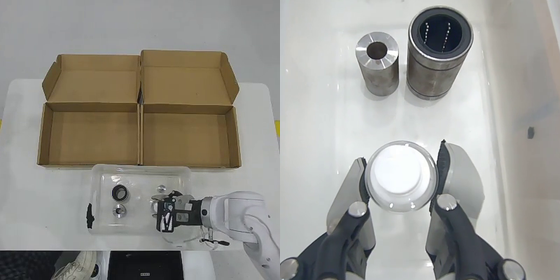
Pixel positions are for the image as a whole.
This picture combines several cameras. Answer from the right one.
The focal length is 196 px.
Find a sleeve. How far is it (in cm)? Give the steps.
Pixel: (377, 64)
Edge pixels: (376, 31), (377, 95)
Apparent span = √((377 − 376)² + (95 − 31)²) = 64 px
Physical span ≈ 6.0 cm
Distance = focal length × physical span ÷ apparent span = 196 × 6.0 ÷ 64 = 18.4 cm
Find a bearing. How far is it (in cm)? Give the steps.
Pixel: (438, 57)
Edge pixels: (408, 51), (468, 53)
Apparent span = √((468 − 408)² + (53 − 51)²) = 60 px
Physical span ≈ 4.8 cm
Distance = focal length × physical span ÷ apparent span = 196 × 4.8 ÷ 60 = 15.7 cm
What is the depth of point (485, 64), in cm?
22.3
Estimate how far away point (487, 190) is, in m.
0.206
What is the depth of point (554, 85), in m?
0.129
